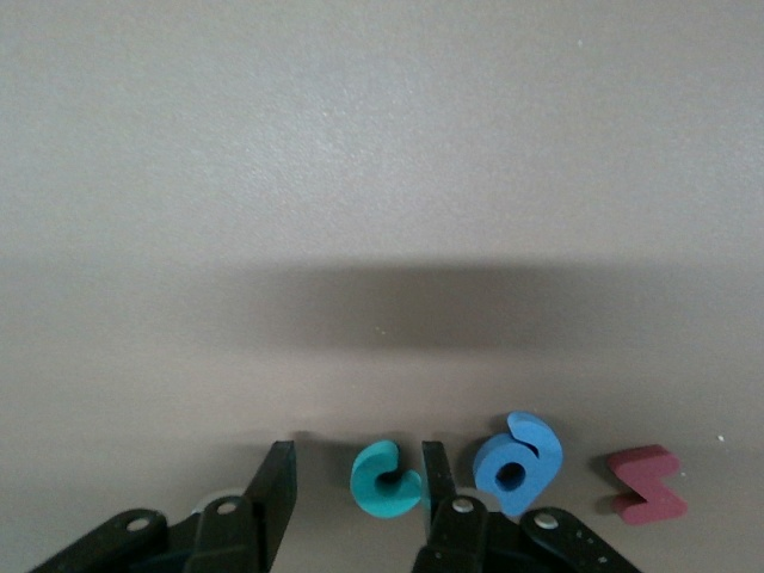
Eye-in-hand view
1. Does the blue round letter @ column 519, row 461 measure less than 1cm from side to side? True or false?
False
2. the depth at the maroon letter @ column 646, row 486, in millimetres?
159mm or so.
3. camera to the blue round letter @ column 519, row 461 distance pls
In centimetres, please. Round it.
16cm or so.
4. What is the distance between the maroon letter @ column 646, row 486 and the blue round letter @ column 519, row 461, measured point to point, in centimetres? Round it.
5cm or so.
